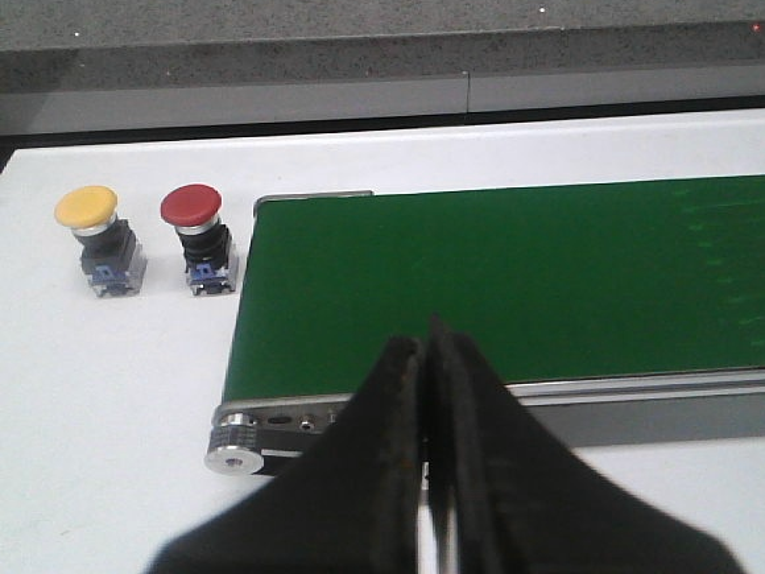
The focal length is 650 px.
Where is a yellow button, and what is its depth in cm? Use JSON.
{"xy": [86, 207], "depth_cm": 42.2}
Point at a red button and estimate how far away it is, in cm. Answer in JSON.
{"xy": [189, 205], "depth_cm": 42.4}
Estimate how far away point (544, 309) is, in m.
0.36
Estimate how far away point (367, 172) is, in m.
0.56
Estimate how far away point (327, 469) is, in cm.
7.4
